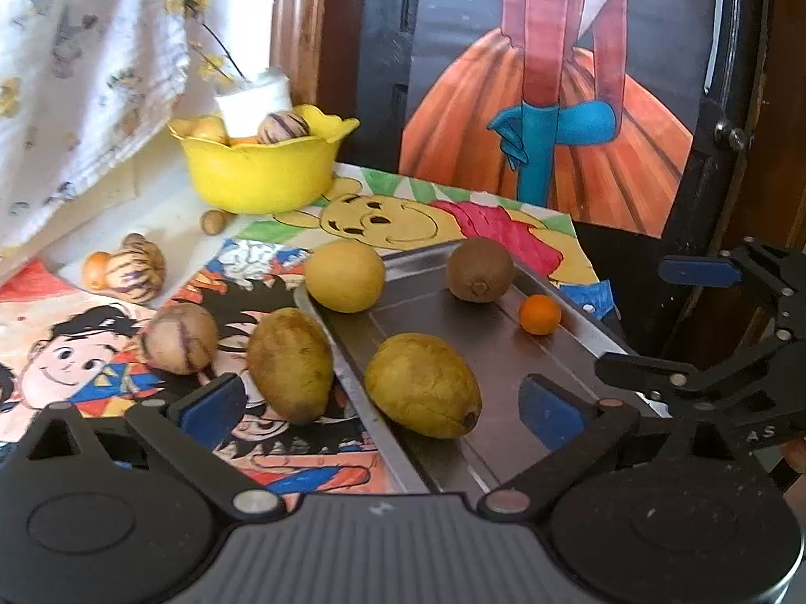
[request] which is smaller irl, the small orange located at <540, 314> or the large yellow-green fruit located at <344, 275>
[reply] The small orange
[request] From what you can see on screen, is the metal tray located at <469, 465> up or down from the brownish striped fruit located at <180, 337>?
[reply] Down
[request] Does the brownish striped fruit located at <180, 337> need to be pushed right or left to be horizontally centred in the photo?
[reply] Right
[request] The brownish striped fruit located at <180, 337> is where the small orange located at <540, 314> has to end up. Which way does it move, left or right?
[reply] Left
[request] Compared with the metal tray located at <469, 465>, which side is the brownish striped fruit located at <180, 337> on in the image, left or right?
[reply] Left
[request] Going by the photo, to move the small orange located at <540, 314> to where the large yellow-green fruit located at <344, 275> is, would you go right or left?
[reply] Left
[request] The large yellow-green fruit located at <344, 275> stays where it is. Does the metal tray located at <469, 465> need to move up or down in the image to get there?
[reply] Up
